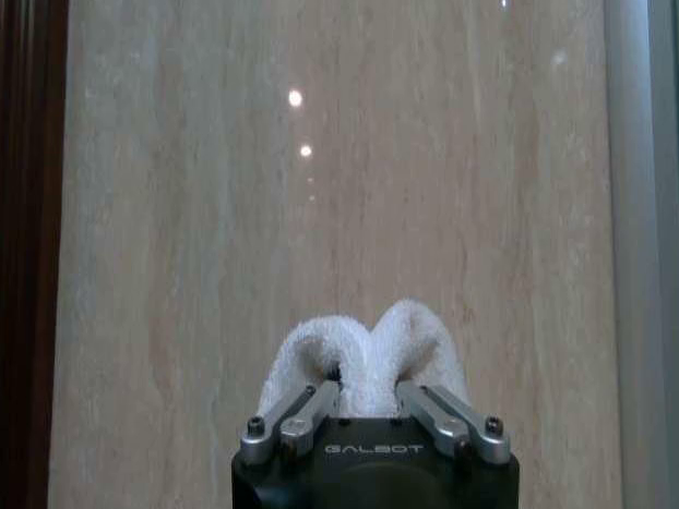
- depth of the spot at pixel (x=450, y=102)
Measure in cm. Leave out the unit.
= 28.7
- Along the camera's optical axis, how much farther is the spot at pixel (x=200, y=310) than the towel at (x=362, y=354), in cm? Leave out the unit.
= 8.3
- What is the distance between the camera and the spot at pixel (x=572, y=473), in cm? Leave out the unit.
= 26.4
- In three-dimensional space, how far apart are the spot at pixel (x=572, y=473) and the towel at (x=362, y=354), in cm? Leave out the unit.
= 19.9
